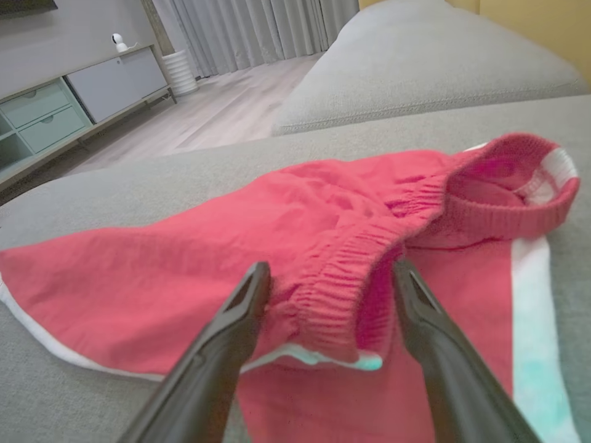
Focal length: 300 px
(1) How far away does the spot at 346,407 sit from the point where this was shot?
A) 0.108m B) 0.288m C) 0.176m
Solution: A)
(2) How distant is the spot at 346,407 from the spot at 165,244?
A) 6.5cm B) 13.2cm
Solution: B)
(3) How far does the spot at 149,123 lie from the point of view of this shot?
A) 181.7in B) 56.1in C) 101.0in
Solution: C)
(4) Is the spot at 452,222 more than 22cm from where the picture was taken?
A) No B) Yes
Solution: A)
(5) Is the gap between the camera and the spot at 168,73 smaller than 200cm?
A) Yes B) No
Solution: B)
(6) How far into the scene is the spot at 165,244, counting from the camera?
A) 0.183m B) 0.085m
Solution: A)
